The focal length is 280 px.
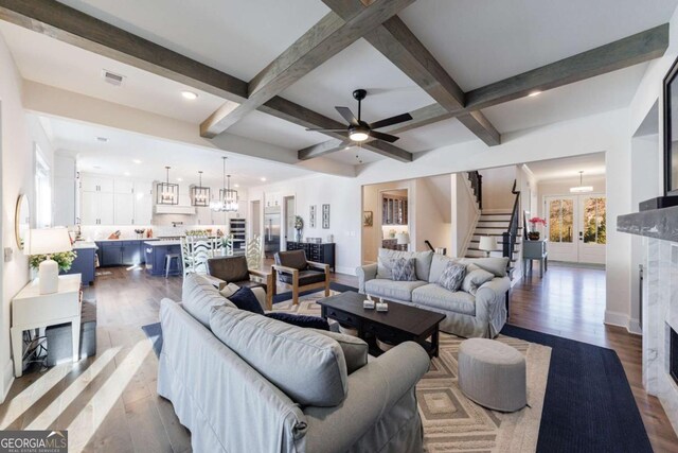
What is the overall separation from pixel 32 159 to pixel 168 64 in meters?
2.50

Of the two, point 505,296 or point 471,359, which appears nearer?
point 471,359

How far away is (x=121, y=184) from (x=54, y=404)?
804 cm

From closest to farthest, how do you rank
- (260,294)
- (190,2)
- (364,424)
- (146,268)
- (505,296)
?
(364,424)
(190,2)
(260,294)
(505,296)
(146,268)

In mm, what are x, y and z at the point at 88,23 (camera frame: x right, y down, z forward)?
(-1837, -1484, 2020)

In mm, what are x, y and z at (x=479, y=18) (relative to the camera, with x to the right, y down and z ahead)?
(1044, -1545, 2049)

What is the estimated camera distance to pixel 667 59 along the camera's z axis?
2148 mm

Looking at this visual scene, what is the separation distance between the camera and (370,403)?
4.02ft

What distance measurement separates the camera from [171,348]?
2.00 metres

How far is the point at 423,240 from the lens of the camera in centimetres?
764

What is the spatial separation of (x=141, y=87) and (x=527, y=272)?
826 cm

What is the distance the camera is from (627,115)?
3.51m

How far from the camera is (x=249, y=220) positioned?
11.3 m

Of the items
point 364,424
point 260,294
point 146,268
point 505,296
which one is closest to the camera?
point 364,424

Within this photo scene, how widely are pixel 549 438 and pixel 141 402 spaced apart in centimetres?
289

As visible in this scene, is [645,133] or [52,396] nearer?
[52,396]

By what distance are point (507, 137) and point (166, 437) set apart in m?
5.52

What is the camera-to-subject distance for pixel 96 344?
9.94 ft

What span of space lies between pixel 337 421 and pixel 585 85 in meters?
4.07

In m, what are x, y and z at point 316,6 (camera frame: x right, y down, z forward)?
(-0.16, -1.53, 1.92)

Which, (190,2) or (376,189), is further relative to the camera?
(376,189)

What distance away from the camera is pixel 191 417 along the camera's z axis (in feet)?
5.43

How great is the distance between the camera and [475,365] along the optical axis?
81.5 inches
